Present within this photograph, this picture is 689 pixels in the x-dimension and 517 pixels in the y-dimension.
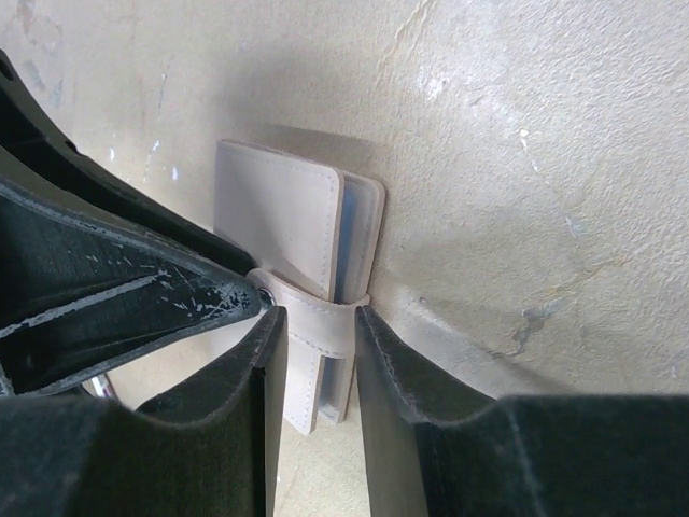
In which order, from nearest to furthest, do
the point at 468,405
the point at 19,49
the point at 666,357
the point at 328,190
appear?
the point at 468,405
the point at 666,357
the point at 328,190
the point at 19,49

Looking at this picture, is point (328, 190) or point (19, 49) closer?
point (328, 190)

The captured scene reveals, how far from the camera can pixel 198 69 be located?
211 mm

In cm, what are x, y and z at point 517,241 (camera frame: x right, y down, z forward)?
(4.9, -0.5, 13.4)

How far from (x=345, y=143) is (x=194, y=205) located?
0.340ft

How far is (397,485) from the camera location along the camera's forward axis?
67mm

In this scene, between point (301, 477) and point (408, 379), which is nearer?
point (408, 379)

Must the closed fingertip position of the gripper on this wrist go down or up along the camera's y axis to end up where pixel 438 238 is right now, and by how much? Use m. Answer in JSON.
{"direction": "up", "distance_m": 0.024}

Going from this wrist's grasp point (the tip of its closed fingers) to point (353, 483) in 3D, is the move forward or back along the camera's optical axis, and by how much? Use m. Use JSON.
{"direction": "forward", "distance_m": 0.051}

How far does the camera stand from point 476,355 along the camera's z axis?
0.490 ft

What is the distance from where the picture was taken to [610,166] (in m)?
0.12

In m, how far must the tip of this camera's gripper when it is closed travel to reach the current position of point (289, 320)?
0.03

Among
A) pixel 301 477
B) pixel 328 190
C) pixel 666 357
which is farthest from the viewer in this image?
pixel 301 477

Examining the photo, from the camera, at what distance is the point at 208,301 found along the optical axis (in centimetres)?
15.6

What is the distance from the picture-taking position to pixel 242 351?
0.10 metres

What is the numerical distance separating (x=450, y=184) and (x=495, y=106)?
0.083 feet

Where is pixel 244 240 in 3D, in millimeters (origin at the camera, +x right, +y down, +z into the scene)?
(-40, -7, 187)

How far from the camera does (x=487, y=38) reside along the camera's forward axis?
0.13 metres

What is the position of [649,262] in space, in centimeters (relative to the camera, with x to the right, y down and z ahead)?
(7.3, 0.1, 11.5)

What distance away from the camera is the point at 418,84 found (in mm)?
144

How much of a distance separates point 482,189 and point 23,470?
12.9 cm

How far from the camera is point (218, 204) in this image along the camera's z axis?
19.7cm

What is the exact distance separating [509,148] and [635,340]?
2.33 inches

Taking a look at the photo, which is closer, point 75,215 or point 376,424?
point 376,424

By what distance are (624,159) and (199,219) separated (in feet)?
0.60

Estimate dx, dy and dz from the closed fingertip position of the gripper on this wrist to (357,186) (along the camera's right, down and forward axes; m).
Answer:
(0.012, -0.042, 0.009)

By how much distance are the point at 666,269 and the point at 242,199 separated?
0.457ft
